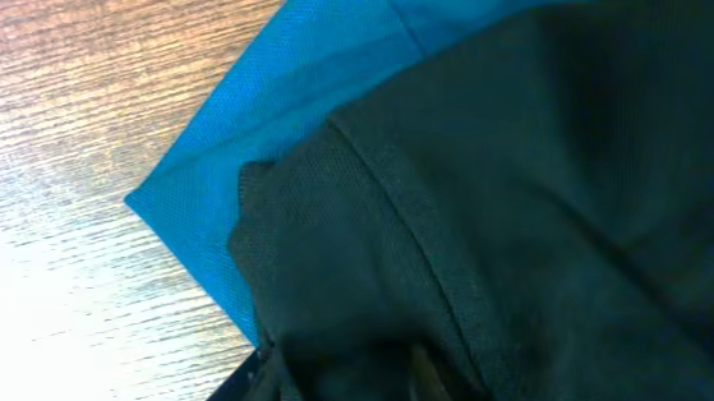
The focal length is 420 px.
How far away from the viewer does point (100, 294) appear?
0.426 feet

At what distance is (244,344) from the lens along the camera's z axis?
0.427ft

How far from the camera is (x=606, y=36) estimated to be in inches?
4.75

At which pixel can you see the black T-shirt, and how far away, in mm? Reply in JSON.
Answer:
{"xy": [525, 212], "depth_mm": 115}

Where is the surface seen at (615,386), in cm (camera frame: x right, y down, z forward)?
(7.2, 5.2, 11.4)

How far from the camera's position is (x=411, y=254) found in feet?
0.340

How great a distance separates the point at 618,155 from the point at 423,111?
5.9 centimetres

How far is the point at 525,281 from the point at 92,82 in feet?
0.485

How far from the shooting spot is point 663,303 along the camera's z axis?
0.389 feet

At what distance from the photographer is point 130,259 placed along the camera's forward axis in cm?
13.1

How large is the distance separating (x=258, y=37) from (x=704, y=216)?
5.68 inches

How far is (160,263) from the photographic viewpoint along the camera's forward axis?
0.431 feet

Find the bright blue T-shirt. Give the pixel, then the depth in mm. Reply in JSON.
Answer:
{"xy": [284, 124], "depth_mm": 126}

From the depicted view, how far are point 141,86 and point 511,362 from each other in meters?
0.140

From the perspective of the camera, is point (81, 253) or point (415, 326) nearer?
point (415, 326)

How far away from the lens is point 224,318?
0.131 m

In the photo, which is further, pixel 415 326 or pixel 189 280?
pixel 189 280

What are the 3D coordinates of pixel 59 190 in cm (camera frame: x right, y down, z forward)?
(-9.6, -0.3, 13.2)
